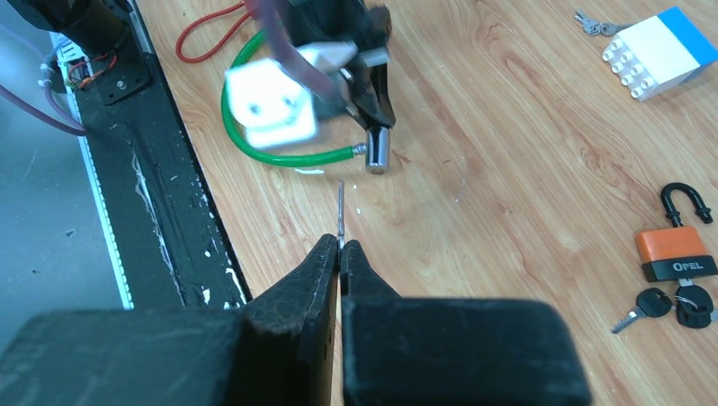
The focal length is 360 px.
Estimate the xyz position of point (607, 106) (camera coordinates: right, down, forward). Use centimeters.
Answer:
(25.1, -9.5, 35.8)

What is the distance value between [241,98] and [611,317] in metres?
0.342

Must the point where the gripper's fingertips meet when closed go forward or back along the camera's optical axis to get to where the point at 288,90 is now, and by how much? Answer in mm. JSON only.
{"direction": "forward", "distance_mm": 30}

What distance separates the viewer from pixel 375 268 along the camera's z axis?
0.357m

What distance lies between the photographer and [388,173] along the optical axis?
38.0 centimetres

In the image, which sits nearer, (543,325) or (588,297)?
(543,325)

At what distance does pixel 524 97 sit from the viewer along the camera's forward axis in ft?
1.233

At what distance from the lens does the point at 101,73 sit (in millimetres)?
477

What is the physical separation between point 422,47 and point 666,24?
0.745 ft

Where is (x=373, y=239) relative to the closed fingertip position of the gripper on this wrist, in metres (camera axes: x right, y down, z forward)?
(0.024, 0.021, 0.215)

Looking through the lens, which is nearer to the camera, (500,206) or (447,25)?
(500,206)

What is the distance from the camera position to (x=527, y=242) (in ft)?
1.111

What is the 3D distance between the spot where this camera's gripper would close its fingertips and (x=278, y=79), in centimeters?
9.0

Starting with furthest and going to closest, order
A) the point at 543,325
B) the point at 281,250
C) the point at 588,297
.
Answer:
the point at 281,250, the point at 588,297, the point at 543,325

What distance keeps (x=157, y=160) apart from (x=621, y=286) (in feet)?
1.644

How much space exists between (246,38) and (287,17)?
0.858ft

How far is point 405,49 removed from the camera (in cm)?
41.6

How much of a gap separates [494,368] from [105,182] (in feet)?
1.694

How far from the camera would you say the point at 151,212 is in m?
0.412

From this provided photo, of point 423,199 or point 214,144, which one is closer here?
point 423,199

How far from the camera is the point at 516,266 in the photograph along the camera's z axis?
1.097 ft

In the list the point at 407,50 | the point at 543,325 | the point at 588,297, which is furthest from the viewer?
the point at 407,50

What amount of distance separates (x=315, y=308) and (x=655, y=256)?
0.342m

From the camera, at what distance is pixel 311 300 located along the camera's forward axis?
3.31 inches

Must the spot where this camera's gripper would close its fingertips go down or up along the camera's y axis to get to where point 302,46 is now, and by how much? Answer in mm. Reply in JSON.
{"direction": "up", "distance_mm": 120}

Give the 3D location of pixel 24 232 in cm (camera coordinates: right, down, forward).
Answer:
(-40.4, 3.8, 43.9)

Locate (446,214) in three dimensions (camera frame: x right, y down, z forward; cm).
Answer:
(9.0, 1.3, 35.8)
